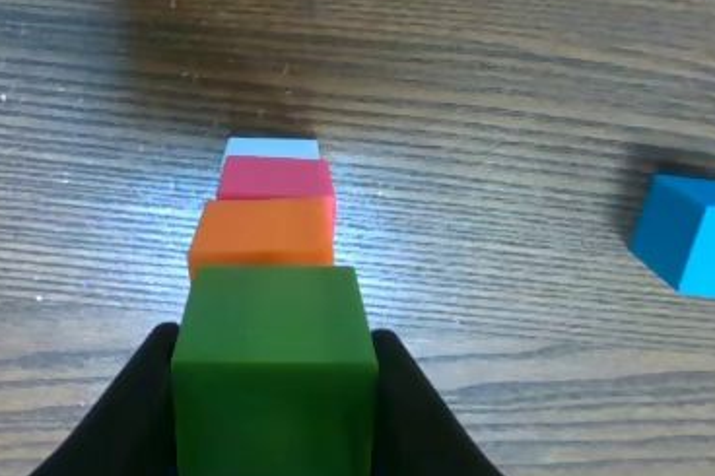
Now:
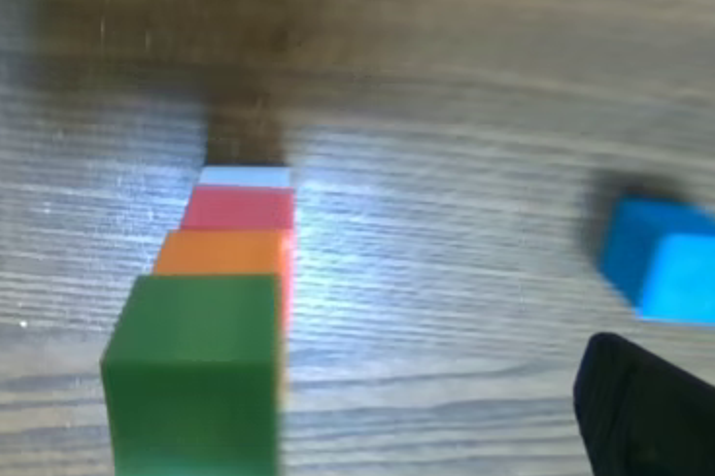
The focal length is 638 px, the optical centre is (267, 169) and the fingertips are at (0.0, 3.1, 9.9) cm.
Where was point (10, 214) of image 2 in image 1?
[28, 184]
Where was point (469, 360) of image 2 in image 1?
[495, 340]
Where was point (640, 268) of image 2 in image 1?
[679, 245]
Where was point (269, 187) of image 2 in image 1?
[301, 159]
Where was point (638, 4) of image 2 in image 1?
out of view
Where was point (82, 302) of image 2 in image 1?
[99, 275]
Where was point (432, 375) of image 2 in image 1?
[458, 356]
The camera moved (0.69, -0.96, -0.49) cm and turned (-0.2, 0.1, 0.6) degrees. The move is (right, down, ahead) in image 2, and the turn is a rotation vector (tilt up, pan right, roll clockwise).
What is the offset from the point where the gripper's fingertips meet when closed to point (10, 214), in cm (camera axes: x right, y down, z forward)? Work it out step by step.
Match in image 1: (28, 184)
Lens distortion: small
Without the rotation = (28, 184) rotated by (0.2, -0.1, -0.6) degrees = (27, 184)
Parallax in y = 184 − 214 = -30 px
Pixels from centre = 184 − 169 = 15 px
Depth = (focal length × move down − pixels from centre × move ahead) ÷ parallax = (638 × (-0.96) − 15 × (-0.49)) ÷ (-30) = (-612.48 − (-7.35)) ÷ (-30) = -605.13 ÷ (-30) = 20.2 cm
Right of the camera = (x − centre x) × depth ÷ focal length = (10 − 267) × 20.2 ÷ 638 = -8.1 cm
Down from the camera = (y − centre y) × depth ÷ focal length = (214 − 169) × 20.2 ÷ 638 = 1.4 cm
From the fingertips = (right, down, depth) − fingertips = (-8.1, 1.4, 20.2) − (0.0, 3.1, 9.9) = (-8.1, -1.7, 10.3) cm
If I closed now, would that point be between the fingertips? no
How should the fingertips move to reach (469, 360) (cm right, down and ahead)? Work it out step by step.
Match in image 1: (495, 340)
Lens distortion: small
Without the rotation = (495, 340) rotated by (0.2, -0.1, -0.6) degrees = (495, 335)
Parallax in x = 495 − 469 = 26 px
Pixels from centre = 495 − 267 = 228 px
Depth = (focal length × move right − pixels from centre × move ahead) ÷ parallax = (638 × 0.69 − 228 × (-0.49)) ÷ 26 = (440.22 − (-111.72)) ÷ 26 = 551.94 ÷ 26 = 21.2 cm
Right of the camera = (x − centre x) × depth ÷ focal length = (469 − 267) × 21.2 ÷ 638 = 6.7 cm
Down from the camera = (y − centre y) × depth ÷ focal length = (360 − 169) × 21.2 ÷ 638 = 6.3 cm
From the fingertips = (right, down, depth) − fingertips = (6.7, 6.3, 21.2) − (0.0, 3.1, 9.9) = (6.7, 3.2, 11.3) cm
If I closed now, would that point be between the fingertips? no
